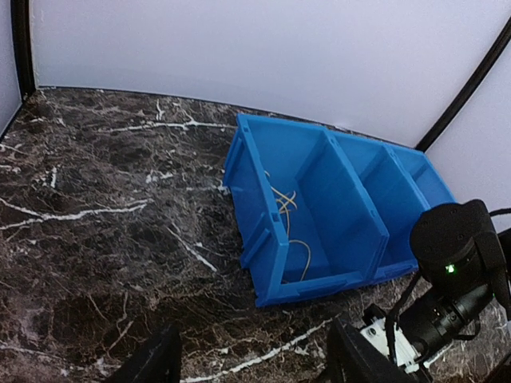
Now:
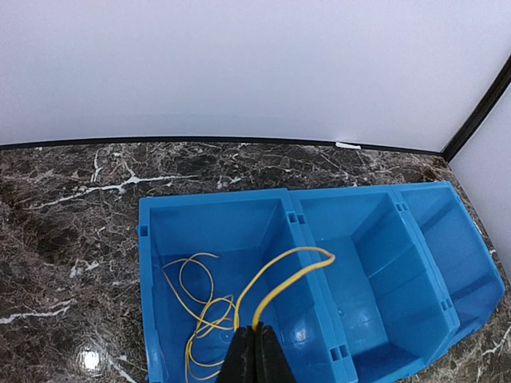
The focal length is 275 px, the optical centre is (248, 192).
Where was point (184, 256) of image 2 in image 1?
hidden
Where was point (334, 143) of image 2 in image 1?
[333, 126]
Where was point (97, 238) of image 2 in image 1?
[168, 157]
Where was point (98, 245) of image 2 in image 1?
[170, 161]
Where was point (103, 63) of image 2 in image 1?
[181, 30]
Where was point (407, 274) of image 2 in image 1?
[400, 197]
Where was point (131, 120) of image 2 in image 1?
[186, 81]
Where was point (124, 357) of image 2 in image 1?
[200, 243]
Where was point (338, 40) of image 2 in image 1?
[349, 47]
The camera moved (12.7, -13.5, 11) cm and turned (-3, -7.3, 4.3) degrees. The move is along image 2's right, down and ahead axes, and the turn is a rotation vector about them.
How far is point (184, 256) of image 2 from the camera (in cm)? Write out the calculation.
Match in image 1: hidden, so can't triangulate
Depth by eye ≈ 33.2 cm
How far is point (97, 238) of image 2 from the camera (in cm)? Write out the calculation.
Match in image 1: (168, 157)
Lens distortion: too large to triangulate
Depth by eye ≈ 33.0 cm
